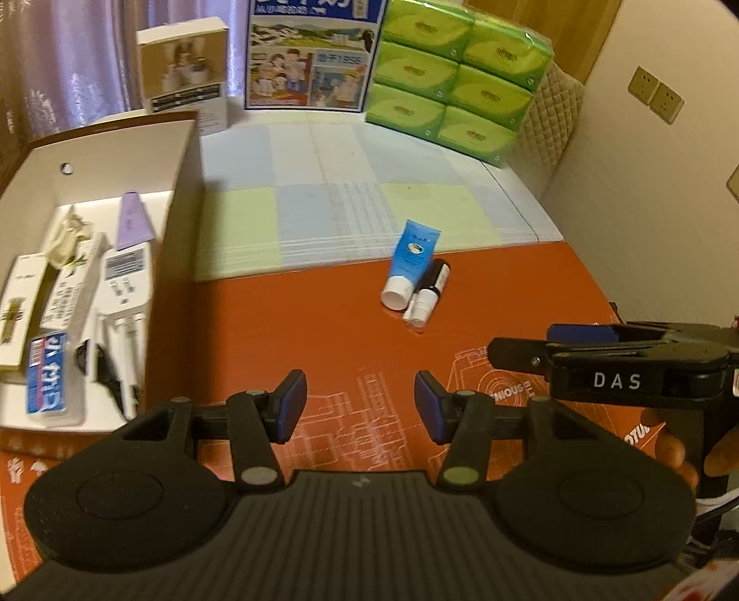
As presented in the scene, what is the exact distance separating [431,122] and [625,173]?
656 mm

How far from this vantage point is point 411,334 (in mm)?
347

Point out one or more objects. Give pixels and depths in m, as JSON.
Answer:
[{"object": "milk carton box", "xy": [314, 51], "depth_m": 0.481}, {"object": "open brown box", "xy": [178, 222], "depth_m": 0.259}, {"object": "white cap", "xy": [397, 293], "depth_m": 0.342}, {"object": "small white box", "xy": [185, 65], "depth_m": 0.367}, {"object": "white power strip", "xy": [123, 287], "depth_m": 0.268}]

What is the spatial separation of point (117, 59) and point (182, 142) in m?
1.245

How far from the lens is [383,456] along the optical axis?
0.268 m

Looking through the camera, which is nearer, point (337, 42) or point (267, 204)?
point (267, 204)

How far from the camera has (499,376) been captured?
0.332 metres

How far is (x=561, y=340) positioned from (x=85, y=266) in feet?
1.434

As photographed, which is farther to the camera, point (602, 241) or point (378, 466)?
point (602, 241)

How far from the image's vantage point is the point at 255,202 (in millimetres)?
414

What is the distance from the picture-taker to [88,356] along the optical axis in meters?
0.227

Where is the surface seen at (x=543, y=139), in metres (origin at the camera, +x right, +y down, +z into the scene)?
(0.516, -0.432, 0.807)

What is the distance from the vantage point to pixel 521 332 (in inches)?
14.71

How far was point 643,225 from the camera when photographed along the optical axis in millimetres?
711

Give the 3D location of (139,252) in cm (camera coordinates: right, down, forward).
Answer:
(-22.6, -4.1, 29.6)

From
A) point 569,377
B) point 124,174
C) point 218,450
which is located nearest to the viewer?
point 569,377

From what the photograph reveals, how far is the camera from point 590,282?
17.84 inches

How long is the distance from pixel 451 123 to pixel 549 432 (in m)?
0.582
